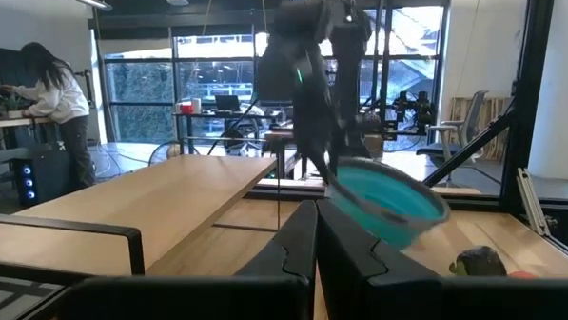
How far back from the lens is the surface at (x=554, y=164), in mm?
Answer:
3497
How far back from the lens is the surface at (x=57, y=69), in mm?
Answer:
3106
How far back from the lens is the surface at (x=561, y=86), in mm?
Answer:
3375
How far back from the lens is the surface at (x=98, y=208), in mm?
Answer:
333
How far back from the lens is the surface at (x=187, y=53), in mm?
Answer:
4584
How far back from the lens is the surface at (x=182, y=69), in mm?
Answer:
4644
